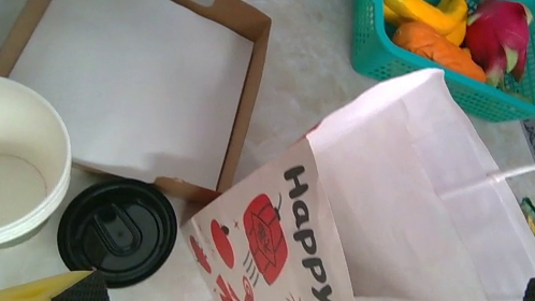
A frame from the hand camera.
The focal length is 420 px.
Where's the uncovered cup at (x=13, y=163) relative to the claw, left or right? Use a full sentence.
The side of the gripper that the uncovered cup at (x=13, y=163) is on is the left.
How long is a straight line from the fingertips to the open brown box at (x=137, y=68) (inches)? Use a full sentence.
The distance separating the open brown box at (x=137, y=68) from the fingertips is 15.2 in.
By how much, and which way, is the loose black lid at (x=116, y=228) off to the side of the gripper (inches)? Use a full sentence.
Relative to the jaws, the side-to-side position of the loose black lid at (x=116, y=228) is 6.6 in to the left.
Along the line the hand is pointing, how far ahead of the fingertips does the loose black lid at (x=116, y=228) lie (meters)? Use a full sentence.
In the pointing direction, the distance still to close between the jaws and the loose black lid at (x=116, y=228) is 0.218 m.
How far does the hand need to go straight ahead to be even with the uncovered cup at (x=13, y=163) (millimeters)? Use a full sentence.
The gripper's remaining advance to be level with the uncovered cup at (x=13, y=163) is 199 mm.
